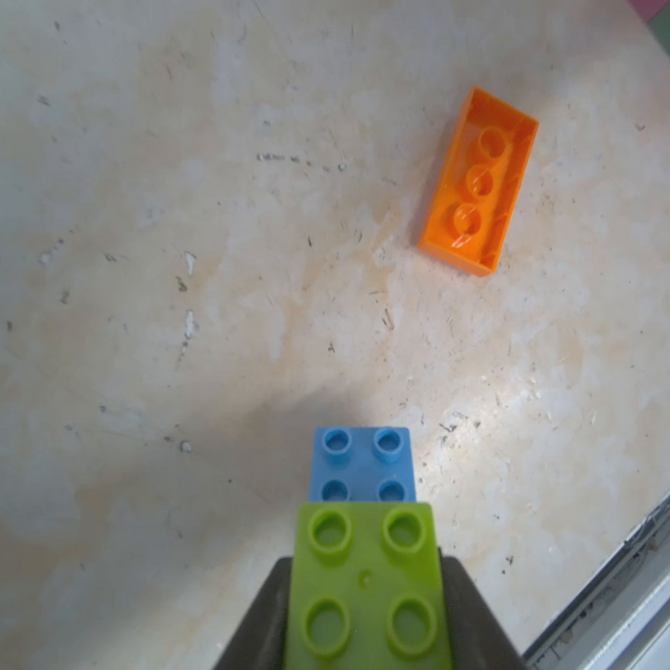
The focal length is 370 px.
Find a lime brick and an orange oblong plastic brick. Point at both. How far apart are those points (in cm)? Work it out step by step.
Lime brick: at (367, 617), depth: about 7.1 cm
Orange oblong plastic brick: at (475, 194), depth: about 14.7 cm
Offset across the image: about 11.5 cm
Depth offset = 14.7 - 7.1 = 7.6 cm
Distance = sqrt(offset across the image^2 + depth offset^2) = sqrt(11.5^2 + 7.6^2) = 13.8 cm
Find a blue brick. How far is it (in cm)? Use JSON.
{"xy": [363, 464], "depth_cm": 10.7}
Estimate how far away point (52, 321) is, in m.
0.130
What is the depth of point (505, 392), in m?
0.162
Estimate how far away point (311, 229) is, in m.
0.147
